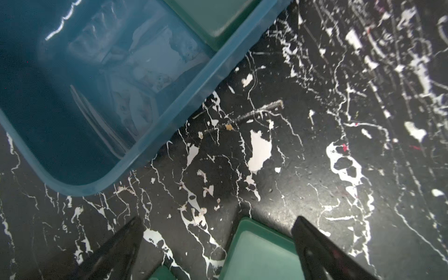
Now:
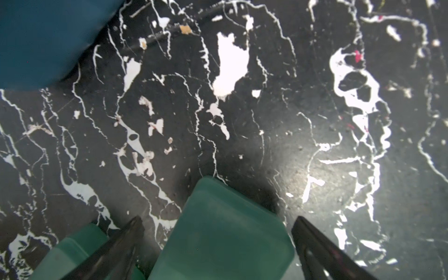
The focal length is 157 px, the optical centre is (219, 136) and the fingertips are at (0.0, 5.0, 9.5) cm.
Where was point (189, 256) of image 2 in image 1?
out of view
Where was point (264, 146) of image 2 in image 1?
[285, 206]
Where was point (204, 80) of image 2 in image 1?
[242, 160]
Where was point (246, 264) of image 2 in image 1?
out of view
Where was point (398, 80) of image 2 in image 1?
[374, 163]
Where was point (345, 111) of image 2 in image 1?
[340, 183]
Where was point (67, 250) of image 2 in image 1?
out of view
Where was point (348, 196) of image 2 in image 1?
[349, 244]
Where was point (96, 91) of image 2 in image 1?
[167, 165]
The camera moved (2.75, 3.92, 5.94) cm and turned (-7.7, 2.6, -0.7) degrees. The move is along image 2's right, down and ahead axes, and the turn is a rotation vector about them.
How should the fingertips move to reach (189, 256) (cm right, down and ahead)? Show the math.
Same point in image 1: out of view, so can't triangulate
Depth ~ 9.3 cm
Right of the camera ~ -1.7 cm
Down from the camera ~ 6.7 cm
Offset = (right, down, depth) - fingertips = (-1.7, 6.7, 9.3) - (0.0, 5.0, 9.5) = (-1.7, 1.7, -0.2) cm
Between the fingers? maybe
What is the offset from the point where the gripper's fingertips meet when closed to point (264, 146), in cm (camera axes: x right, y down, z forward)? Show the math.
Same point in image 1: (285, 206)
Lens distortion: small, but non-square pixels can throw off triangulation
Depth ~ 11.1 cm
Right of the camera = (x - centre x) * depth / focal length = (264 - 219) * 11.1 / 157 = 3.2 cm
Down from the camera = (y - centre y) * depth / focal length = (146 - 136) * 11.1 / 157 = 0.7 cm
Offset = (right, down, depth) - fingertips = (3.2, 0.7, 11.1) - (0.0, 5.0, 9.5) = (3.2, -4.3, 1.6) cm
Between the fingers? no
